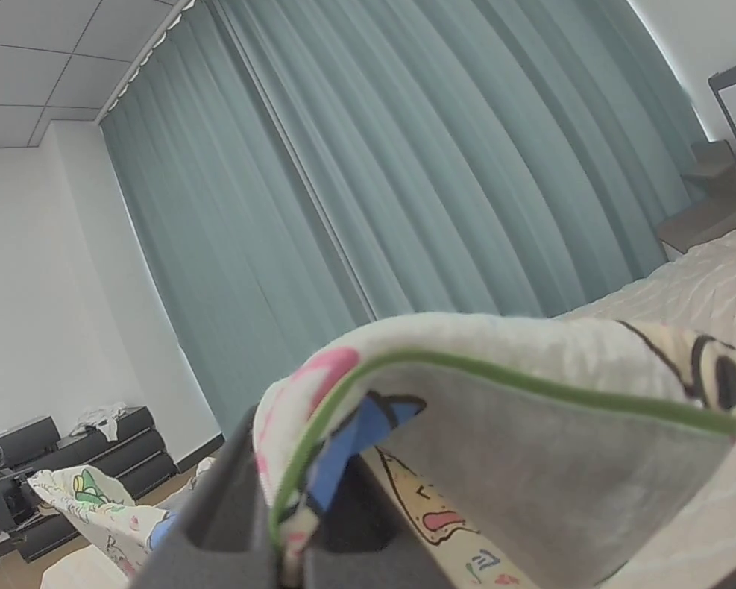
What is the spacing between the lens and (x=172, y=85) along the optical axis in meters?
2.138

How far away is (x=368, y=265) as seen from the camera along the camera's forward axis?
77.41 inches

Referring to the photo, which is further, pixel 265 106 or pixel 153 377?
pixel 153 377

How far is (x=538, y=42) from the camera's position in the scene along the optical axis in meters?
1.348

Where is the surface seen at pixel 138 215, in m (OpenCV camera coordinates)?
(-1.797, -0.565, 2.641)

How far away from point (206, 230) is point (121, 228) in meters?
0.902

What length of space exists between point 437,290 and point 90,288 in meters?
2.415

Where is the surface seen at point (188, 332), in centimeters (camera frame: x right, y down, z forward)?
(-132.3, 32.6, 272.6)

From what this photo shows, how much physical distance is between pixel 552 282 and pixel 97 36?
9.821 feet

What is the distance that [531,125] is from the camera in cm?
148.7

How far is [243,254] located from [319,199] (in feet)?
2.212

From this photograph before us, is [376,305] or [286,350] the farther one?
[286,350]

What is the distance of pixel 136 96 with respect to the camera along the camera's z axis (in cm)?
232.6

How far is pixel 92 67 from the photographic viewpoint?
76.81 inches

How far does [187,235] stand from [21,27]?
5.763 feet

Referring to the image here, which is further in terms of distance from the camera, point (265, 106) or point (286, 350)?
point (286, 350)

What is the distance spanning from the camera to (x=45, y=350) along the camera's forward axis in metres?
2.203

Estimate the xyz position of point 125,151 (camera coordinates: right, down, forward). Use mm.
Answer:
(-1919, -1086, 2523)

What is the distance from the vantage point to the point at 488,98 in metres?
1.509

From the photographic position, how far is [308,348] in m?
2.284

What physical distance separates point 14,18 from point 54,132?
1.211m
